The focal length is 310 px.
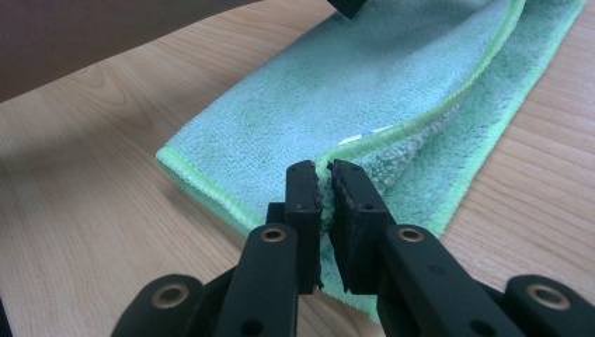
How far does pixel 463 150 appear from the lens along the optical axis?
0.395 feet

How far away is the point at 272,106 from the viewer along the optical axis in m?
0.16

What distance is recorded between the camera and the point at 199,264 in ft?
0.42

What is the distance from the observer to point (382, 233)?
70mm

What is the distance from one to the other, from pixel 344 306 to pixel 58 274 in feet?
0.42

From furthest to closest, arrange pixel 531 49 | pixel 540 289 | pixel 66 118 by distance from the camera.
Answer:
pixel 66 118, pixel 531 49, pixel 540 289

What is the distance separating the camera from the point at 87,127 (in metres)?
0.20

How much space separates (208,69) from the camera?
0.22 meters

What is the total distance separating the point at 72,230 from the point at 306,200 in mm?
136

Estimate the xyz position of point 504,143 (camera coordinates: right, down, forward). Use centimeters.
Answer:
(9.2, -1.1, 13.4)

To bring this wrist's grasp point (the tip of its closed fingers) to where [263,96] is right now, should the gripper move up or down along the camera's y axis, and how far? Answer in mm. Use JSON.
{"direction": "up", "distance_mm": 44}

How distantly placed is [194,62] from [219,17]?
68mm

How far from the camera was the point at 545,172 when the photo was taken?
12.8 centimetres

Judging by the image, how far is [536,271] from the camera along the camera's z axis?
0.10 m

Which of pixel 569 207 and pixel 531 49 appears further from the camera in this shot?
pixel 531 49

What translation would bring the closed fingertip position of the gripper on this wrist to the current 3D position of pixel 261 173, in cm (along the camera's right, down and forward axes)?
(-2.3, -0.4, 0.9)

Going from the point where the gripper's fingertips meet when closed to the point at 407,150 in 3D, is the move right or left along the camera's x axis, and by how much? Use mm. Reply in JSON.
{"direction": "right", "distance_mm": 32}

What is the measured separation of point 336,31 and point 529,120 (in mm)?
119

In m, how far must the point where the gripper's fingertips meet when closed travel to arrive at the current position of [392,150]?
0.03

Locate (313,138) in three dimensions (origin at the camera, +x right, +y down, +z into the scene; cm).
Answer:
(0.7, -1.3, 13.7)

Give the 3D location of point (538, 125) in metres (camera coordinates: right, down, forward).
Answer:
(0.114, -0.020, 0.142)

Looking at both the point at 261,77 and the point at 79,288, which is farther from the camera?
the point at 261,77

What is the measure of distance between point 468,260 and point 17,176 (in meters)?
0.24

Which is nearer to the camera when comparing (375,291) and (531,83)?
(375,291)

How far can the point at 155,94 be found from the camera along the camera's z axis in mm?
211

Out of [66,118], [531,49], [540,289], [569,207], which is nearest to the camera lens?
[540,289]

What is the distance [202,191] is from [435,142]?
9.6 cm
